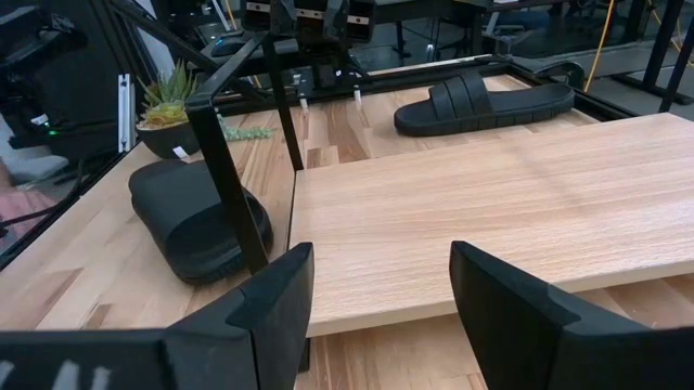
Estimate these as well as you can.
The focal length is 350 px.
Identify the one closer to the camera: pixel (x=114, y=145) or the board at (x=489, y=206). The board at (x=489, y=206) is closest.
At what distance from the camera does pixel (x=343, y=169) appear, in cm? I'd say 36.3 centimeters.
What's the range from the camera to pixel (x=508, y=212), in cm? Depth: 27.2 centimeters.
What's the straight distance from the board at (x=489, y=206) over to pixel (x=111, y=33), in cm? The distance is about 70.4 centimeters.
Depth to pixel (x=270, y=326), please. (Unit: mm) 64 millimeters or so.
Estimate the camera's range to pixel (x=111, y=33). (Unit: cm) About 61.8 centimeters.
